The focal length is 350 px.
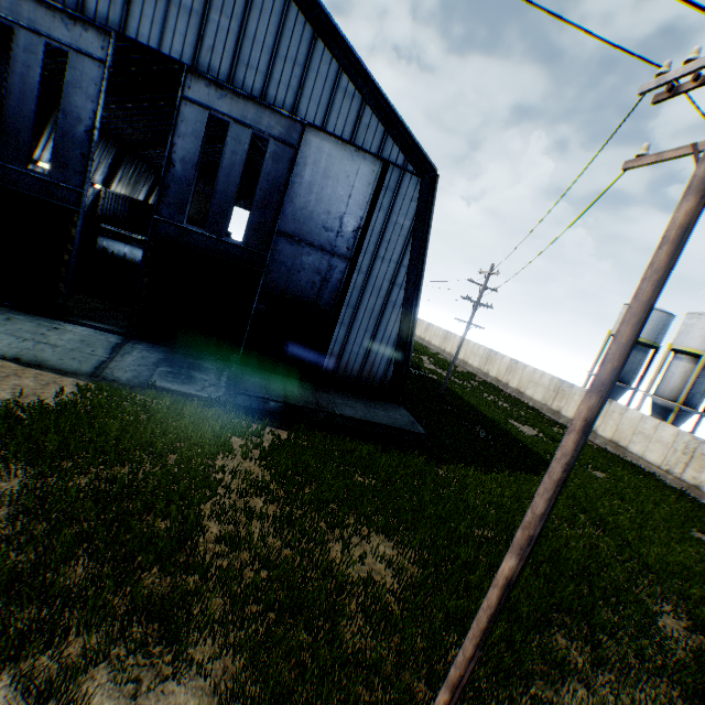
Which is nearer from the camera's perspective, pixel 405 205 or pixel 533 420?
pixel 405 205

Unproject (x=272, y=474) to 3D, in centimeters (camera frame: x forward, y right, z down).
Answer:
(979, -222, 338)

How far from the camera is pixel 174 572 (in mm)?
5934

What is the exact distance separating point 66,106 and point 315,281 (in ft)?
35.0

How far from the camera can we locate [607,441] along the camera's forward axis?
27.2 m

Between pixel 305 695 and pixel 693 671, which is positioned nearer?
pixel 305 695

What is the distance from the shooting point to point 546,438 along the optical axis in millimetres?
23156

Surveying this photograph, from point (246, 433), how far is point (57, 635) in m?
6.83

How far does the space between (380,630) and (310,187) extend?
15017 mm

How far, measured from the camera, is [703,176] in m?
3.70

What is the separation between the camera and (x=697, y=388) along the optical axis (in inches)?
1130

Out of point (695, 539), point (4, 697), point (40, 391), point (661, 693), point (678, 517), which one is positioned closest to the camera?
point (4, 697)

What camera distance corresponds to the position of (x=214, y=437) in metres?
10.3

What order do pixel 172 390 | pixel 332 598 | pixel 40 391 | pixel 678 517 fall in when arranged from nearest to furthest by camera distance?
pixel 332 598
pixel 40 391
pixel 172 390
pixel 678 517

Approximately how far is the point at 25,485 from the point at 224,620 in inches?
183

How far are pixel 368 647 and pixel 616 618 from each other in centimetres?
676

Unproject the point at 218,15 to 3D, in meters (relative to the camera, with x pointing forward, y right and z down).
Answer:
(12.86, -4.88, -12.28)

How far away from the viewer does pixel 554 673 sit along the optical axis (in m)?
6.88

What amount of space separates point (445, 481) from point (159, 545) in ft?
30.2

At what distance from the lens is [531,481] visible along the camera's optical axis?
15500 millimetres

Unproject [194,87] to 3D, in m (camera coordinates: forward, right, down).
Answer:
(13.12, -5.88, -9.86)

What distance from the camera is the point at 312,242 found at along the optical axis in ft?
51.3

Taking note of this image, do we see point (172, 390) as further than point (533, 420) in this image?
No
